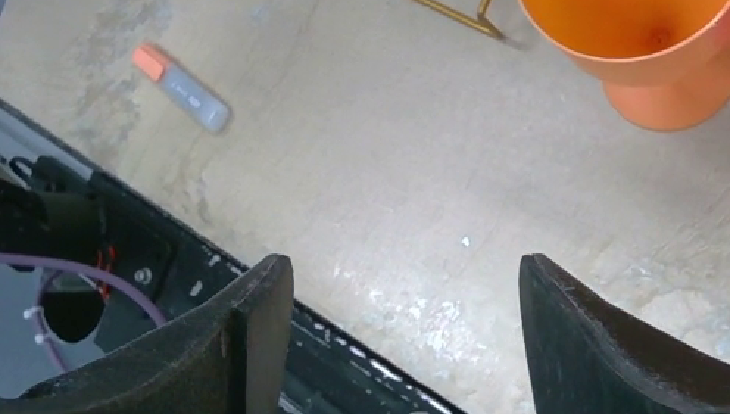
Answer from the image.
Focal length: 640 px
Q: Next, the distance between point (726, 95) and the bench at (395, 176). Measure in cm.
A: 21.0 centimetres.
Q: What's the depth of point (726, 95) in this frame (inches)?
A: 13.2 inches.
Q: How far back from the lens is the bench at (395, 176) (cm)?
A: 44.0 centimetres.
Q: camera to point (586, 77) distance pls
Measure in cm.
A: 37.8 centimetres.
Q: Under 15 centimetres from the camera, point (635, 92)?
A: No.
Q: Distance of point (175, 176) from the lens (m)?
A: 0.547 metres.
